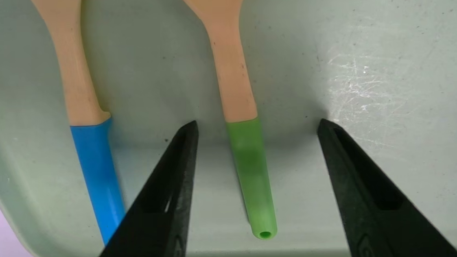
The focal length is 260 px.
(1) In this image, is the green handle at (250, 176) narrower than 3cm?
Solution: yes
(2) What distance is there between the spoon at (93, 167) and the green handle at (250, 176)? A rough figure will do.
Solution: roughly 7cm
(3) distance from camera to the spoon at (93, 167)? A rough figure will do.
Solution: roughly 11cm
